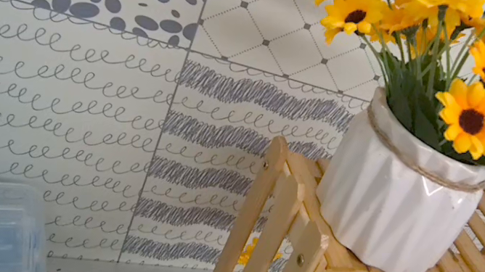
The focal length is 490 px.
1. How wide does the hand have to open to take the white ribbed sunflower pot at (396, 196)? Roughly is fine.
To fit around the white ribbed sunflower pot at (396, 196), the fingers should spread 9cm.
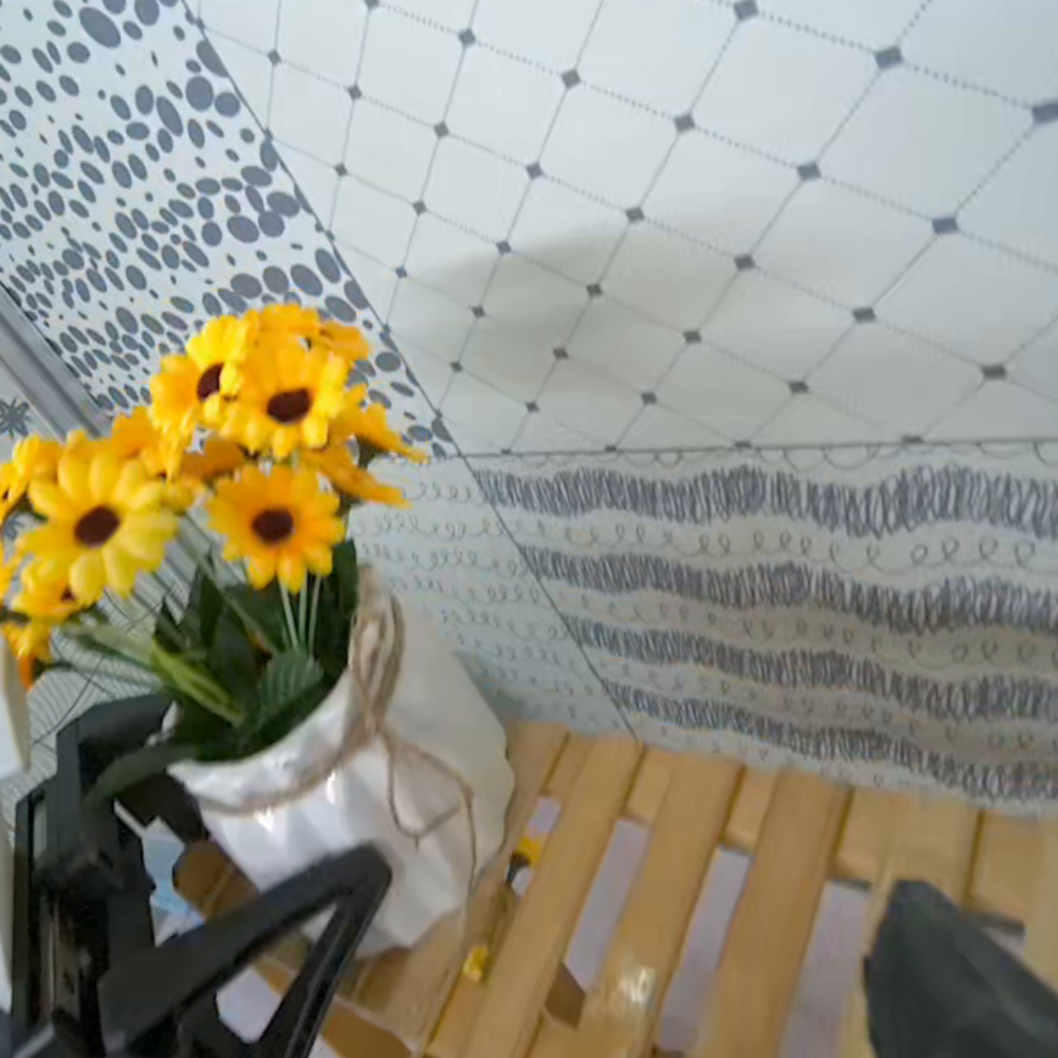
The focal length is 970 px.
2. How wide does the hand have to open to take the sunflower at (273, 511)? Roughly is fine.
To fit around the sunflower at (273, 511), the fingers should spread 3cm.
